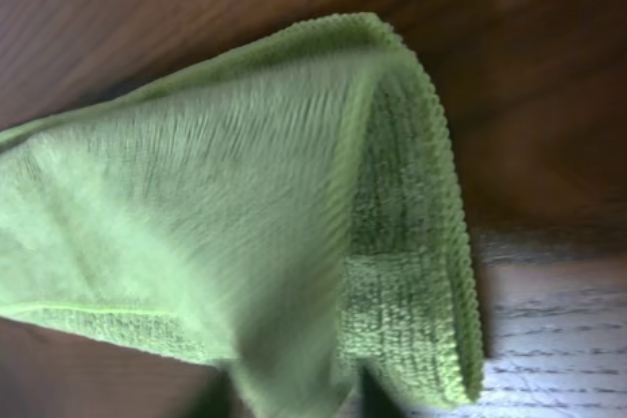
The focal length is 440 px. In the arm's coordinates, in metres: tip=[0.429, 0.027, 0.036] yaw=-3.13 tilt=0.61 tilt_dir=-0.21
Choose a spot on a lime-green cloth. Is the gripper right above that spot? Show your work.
Lime-green cloth: at (209, 220)
Spot straight below the gripper: (336, 345)
Offset right in the image ≈ -0.045 m
Offset up in the image ≈ 0.026 m
Image right, in the arm's axes = (cos(yaw), sin(yaw)) = (cos(-3.13), sin(-3.13)) = (-1.000, -0.012)
Image up, in the arm's axes = (-sin(yaw), cos(yaw)) = (0.012, -1.000)
Move = offset right * image right + offset up * image up = -0.045 * (-1.000, -0.012) + 0.026 * (0.012, -1.000) = (0.045, -0.025) m
Target = tip + move = (0.429, 0.027) + (0.045, -0.025) = (0.474, 0.002) m
Length of the move = sqrt(0.045^2 + (-0.025)^2) = 0.051 m
Lined up (within 0.02 m)? 0.051 >= 0.02, so no
